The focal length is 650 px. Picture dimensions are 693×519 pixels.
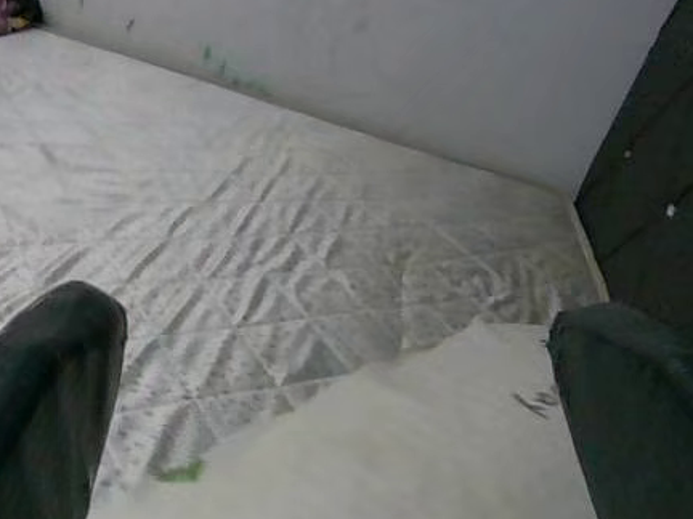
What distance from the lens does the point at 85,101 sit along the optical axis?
1158mm

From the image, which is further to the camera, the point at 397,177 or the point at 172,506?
the point at 397,177

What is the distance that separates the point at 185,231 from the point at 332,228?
9.32 inches

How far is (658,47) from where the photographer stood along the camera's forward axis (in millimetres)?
1233

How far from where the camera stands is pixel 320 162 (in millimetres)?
1213

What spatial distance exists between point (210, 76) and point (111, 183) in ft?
1.97

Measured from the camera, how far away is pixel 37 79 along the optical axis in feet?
3.92

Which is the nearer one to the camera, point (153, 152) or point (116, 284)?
point (116, 284)

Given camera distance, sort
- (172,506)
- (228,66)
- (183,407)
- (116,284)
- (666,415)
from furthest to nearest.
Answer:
(228,66), (116,284), (183,407), (172,506), (666,415)

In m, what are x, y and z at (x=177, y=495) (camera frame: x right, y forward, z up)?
(-0.104, 0.387, -0.145)

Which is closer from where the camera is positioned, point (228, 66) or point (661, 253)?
point (661, 253)

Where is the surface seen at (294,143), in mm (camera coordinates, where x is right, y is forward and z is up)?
(-103, 1263, 223)

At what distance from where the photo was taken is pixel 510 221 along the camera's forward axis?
121.1 centimetres

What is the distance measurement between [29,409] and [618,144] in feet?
4.36

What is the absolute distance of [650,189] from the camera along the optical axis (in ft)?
3.46

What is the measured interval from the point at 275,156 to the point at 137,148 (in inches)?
9.82

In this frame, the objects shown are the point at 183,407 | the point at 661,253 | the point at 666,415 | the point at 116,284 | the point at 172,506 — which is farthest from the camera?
the point at 661,253

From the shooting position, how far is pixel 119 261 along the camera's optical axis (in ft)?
2.55

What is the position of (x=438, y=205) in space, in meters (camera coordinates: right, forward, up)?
(0.161, 1.192, 0.095)

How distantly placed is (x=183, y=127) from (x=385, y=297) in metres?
0.55

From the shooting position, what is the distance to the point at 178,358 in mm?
665

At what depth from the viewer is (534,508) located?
0.40m

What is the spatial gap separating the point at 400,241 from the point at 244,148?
1.139 feet
